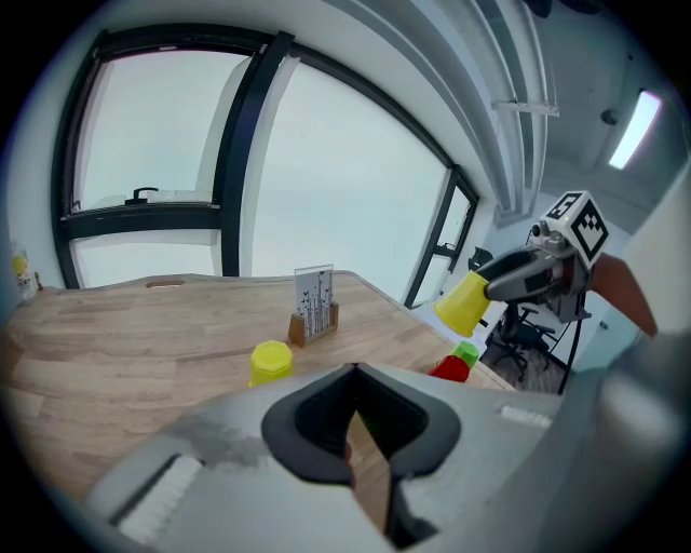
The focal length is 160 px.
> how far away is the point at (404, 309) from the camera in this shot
Roughly 52.1 centimetres.
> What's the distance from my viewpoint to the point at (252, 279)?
It's 47.1 centimetres away.
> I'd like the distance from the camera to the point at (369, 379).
Its depth is about 9.1 centimetres.
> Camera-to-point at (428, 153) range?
Looks like 107.4 centimetres.
